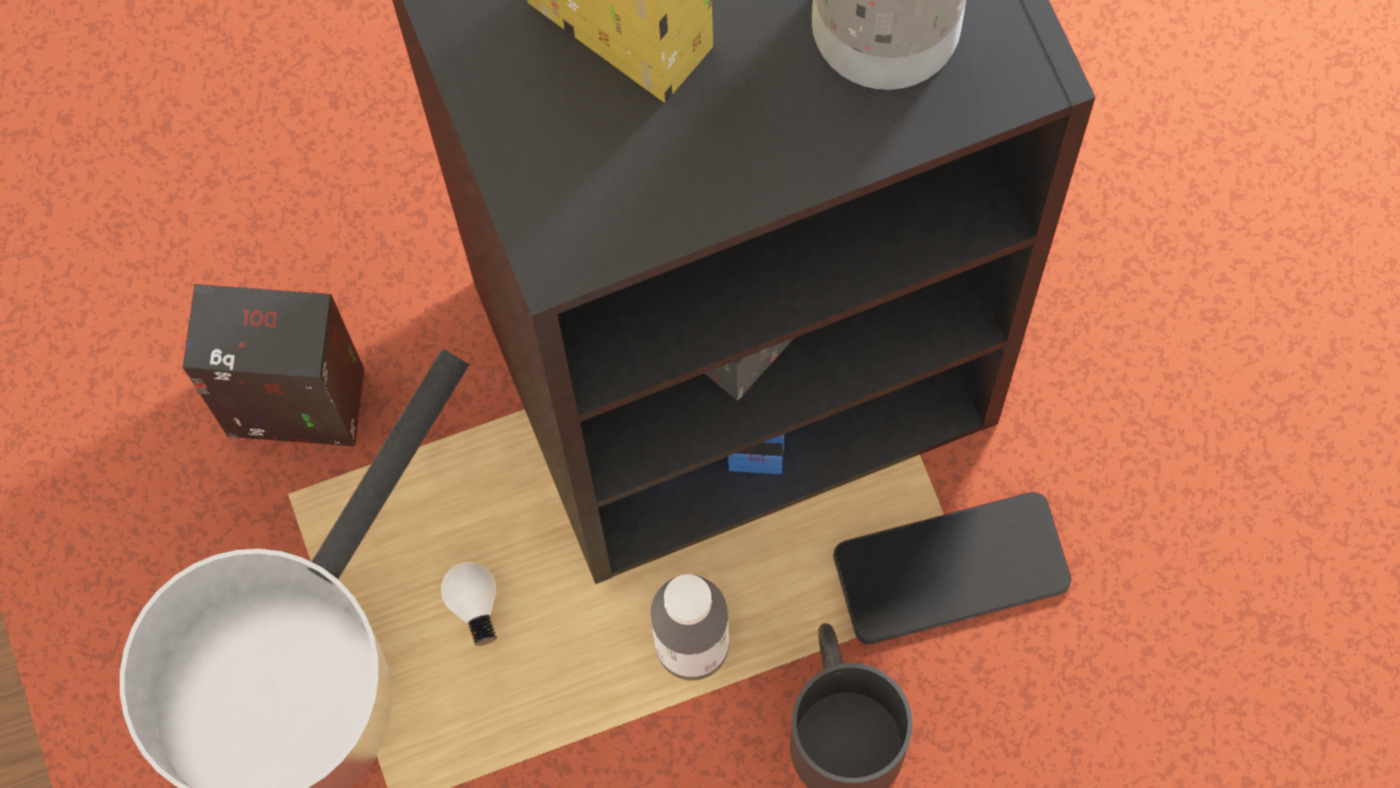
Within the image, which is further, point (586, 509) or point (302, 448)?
point (302, 448)

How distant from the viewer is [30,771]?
2.590 meters

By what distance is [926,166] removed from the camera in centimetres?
143.7

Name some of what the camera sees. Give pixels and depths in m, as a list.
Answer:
- mug (849, 724): 1.949 m
- pot (273, 648): 1.969 m

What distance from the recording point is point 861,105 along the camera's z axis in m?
1.439

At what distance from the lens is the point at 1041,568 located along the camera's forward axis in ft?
6.468

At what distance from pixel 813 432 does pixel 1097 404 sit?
0.203m

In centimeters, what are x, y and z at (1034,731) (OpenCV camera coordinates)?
(22.8, 23.0, 194.9)

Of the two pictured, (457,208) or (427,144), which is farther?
(427,144)

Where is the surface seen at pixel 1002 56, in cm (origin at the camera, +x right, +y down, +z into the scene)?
(15.3, -17.1, 144.6)

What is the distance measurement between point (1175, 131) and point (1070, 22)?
11.3cm

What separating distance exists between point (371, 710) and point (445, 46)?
0.568 m

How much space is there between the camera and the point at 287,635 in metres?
1.972

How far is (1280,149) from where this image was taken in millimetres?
2067

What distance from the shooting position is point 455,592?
194.6 cm

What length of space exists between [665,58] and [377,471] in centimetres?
58.2

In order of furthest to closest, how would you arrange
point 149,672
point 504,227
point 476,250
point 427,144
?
point 427,144, point 149,672, point 476,250, point 504,227

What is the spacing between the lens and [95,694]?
6.457ft
